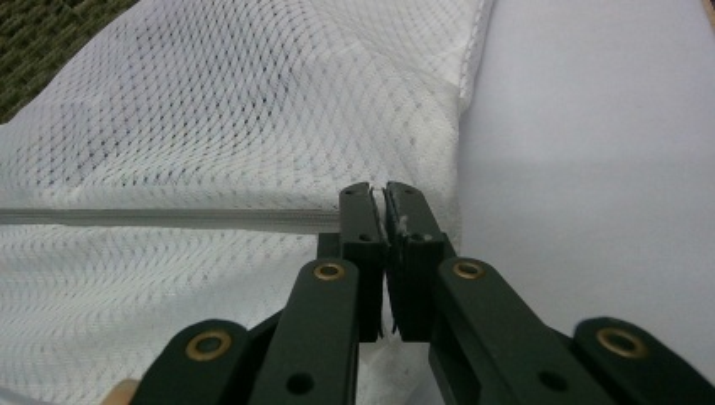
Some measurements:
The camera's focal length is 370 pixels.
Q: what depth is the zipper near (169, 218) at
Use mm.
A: 172
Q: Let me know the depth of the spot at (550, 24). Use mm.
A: 193
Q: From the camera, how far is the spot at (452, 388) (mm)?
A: 68
